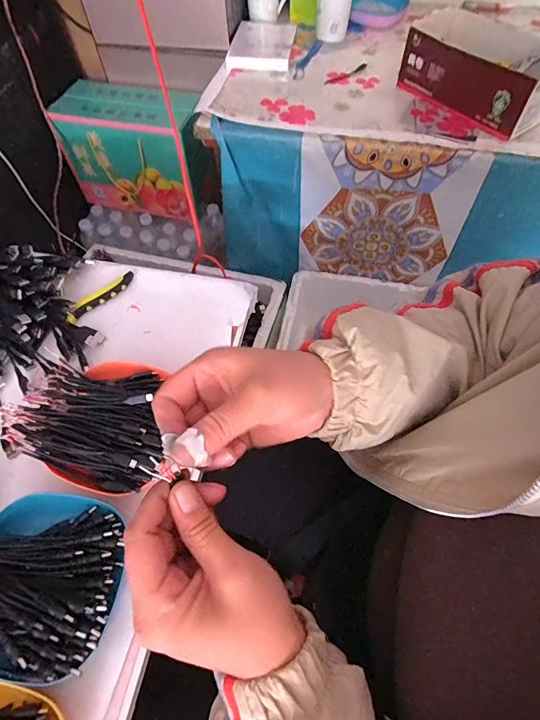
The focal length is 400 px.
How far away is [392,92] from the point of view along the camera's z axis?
29.91 inches

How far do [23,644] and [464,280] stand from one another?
0.488 m

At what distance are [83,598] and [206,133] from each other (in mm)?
716

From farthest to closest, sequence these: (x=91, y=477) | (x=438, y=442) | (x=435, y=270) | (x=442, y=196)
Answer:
1. (x=435, y=270)
2. (x=442, y=196)
3. (x=91, y=477)
4. (x=438, y=442)

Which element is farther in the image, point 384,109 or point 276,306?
point 276,306

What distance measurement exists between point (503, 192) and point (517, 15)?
21.85 inches

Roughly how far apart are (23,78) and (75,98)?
0.331ft

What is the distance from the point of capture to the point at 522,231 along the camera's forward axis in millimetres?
758

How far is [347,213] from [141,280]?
0.451 m

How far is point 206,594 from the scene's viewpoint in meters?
0.204

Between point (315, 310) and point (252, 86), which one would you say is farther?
point (315, 310)

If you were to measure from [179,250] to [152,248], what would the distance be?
71 millimetres

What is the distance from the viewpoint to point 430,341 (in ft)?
0.935

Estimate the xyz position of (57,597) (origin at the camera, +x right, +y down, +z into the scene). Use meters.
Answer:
(-0.171, 0.191, 0.320)

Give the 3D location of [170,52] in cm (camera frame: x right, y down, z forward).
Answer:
(-21.5, -66.3, 85.8)

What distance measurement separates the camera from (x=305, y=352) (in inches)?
10.81

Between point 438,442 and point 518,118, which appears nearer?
point 438,442

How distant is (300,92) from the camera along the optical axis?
2.470ft

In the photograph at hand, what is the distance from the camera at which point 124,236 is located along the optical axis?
1.011 metres

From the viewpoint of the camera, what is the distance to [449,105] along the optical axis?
0.721 metres

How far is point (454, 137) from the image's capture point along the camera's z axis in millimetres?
671

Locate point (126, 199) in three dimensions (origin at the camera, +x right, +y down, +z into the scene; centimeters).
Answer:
(-36.5, -40.7, 101.0)

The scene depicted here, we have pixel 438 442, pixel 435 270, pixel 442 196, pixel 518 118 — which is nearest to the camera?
pixel 438 442
